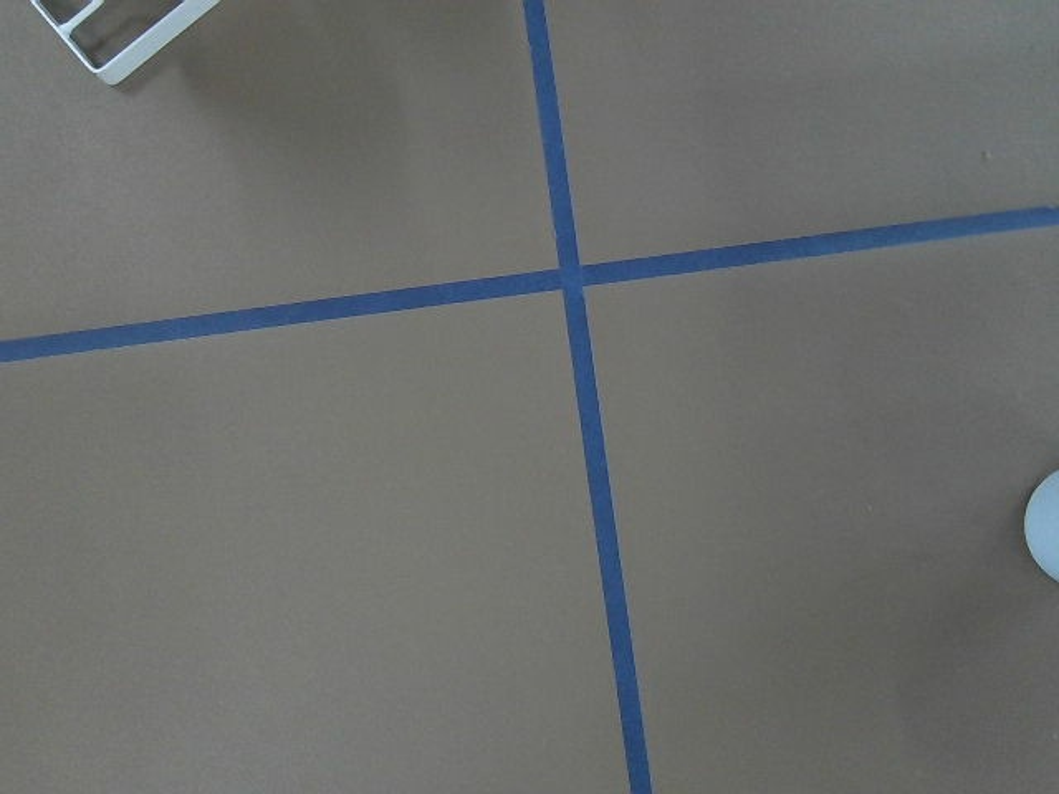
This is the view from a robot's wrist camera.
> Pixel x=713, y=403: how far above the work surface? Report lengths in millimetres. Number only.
0
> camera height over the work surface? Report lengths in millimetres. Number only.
364
